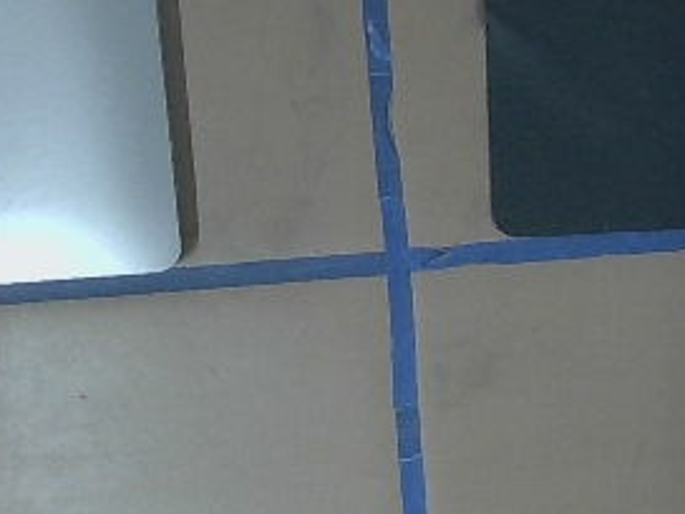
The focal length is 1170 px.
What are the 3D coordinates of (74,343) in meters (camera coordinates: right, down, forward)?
(-0.114, 0.037, 0.501)

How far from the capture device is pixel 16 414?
50.5 cm

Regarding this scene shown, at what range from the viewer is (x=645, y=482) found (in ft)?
1.629

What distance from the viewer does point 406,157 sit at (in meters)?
0.487

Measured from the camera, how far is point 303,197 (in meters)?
0.491

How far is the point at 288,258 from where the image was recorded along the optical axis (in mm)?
494

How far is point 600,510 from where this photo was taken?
1.636 ft

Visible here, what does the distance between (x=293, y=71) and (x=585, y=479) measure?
21.2 cm

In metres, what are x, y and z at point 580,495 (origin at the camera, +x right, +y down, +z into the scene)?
(0.103, 0.103, 0.498)

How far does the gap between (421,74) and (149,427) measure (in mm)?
188

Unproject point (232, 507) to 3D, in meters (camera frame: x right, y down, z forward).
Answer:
(-0.048, 0.109, 0.505)

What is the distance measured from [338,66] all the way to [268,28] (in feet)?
0.106

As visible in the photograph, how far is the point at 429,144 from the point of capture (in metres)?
0.486

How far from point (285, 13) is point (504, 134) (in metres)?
0.102

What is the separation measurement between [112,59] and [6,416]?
0.159 m

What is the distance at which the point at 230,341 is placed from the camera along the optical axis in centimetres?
49.8

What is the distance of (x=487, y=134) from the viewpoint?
0.484 m
